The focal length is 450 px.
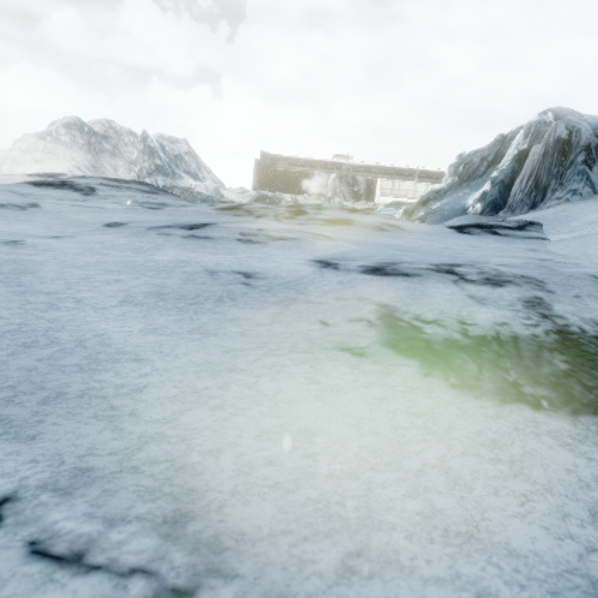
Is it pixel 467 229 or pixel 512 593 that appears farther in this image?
pixel 467 229

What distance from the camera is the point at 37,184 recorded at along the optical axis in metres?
13.6

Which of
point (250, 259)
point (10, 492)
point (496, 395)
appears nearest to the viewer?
point (10, 492)

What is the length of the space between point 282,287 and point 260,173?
50.2 m

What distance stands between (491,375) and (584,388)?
12.9 inches

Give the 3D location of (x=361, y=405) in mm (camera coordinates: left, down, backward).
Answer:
(-178, 288, -1265)

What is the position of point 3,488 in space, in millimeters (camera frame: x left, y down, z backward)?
(514, 329, -893)

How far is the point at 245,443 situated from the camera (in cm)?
107

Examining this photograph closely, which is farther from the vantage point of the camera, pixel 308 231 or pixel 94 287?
pixel 308 231

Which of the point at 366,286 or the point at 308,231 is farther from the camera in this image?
the point at 308,231

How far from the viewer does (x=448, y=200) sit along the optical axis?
1466 centimetres

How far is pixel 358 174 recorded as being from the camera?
48220mm

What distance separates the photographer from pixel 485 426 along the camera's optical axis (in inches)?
47.8

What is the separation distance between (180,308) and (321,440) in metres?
1.11

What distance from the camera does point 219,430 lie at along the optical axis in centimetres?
111

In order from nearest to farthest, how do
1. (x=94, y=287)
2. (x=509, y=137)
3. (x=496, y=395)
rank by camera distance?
(x=496, y=395), (x=94, y=287), (x=509, y=137)

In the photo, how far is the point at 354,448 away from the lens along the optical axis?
108 centimetres

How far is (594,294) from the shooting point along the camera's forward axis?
8.74 ft

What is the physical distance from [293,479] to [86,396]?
1.96 feet

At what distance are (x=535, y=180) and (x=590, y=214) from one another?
354 centimetres

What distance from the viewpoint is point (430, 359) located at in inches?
59.5

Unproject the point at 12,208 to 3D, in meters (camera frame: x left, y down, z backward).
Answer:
(3.28, -1.08, -5.55)

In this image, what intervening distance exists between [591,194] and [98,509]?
430 inches
